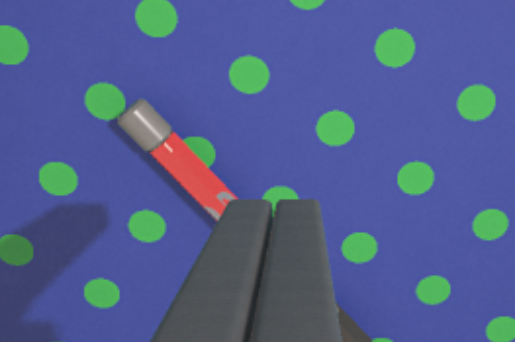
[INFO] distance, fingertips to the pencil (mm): 92
